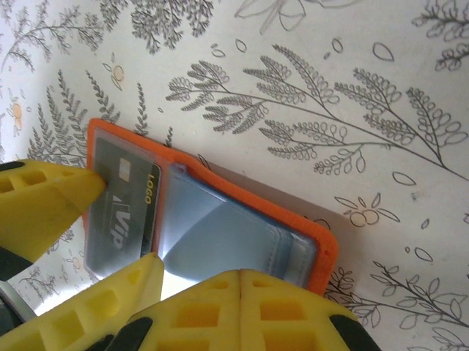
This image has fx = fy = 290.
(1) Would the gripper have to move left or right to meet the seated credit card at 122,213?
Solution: left
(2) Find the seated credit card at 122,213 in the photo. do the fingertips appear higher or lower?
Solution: lower
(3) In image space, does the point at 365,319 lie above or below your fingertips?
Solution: below
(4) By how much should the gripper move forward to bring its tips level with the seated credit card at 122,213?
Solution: 2.4 in
